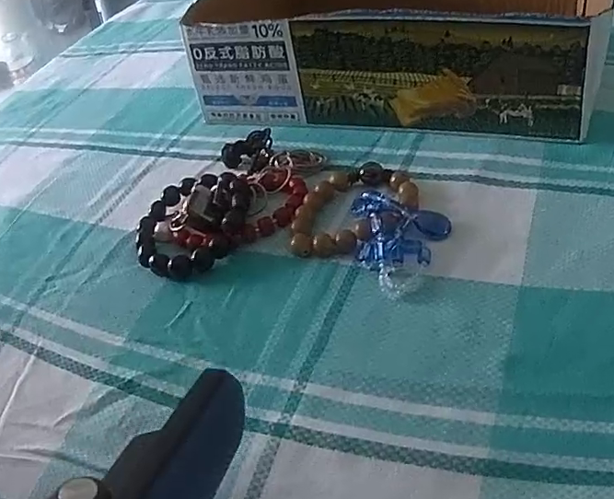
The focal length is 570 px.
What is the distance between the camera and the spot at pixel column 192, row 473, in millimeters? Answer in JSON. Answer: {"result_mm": 96}
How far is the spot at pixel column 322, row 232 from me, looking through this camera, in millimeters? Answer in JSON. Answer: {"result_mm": 304}
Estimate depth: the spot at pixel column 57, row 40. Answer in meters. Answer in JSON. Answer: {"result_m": 2.527}
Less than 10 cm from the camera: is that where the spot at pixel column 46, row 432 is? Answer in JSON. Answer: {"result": false}
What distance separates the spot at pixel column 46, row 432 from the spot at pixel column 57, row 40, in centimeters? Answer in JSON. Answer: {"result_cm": 279.7}
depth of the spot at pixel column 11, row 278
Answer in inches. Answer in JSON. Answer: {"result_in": 12.8}
